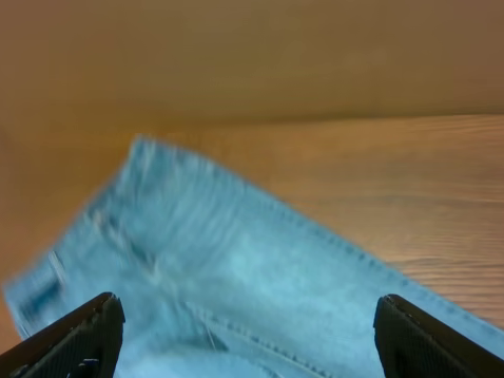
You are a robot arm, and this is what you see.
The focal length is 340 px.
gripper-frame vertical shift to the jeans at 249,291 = 28.1 centimeters down
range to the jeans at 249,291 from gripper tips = 42.9 centimeters
